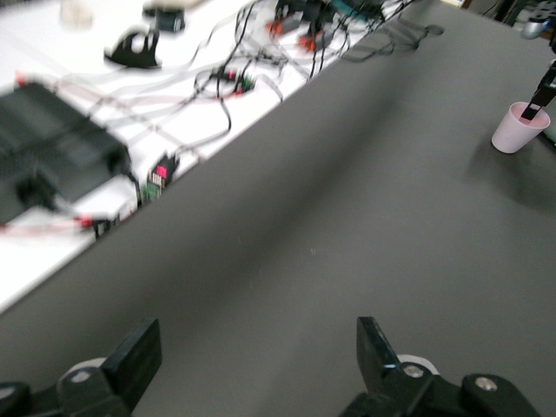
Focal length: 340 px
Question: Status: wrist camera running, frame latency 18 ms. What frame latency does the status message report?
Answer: 18 ms

Question: Which one is deeper in the image, the cup at pixel (520, 129) or pixel (166, 332)?
Answer: The cup at pixel (520, 129)

Question: Judge whether pixel (527, 375) lies more than 92 centimetres away from the camera. Answer yes or no.
Answer: No

Question: Give me the range from the camera to pixel (334, 308). Answer in centimetres.
Answer: 46 centimetres

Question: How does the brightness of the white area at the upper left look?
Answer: It looks very bright and washed out.

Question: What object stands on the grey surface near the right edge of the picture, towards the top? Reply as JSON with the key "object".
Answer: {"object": "cup"}

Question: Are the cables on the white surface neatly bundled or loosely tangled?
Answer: The cables are loosely tangled across the white surface.

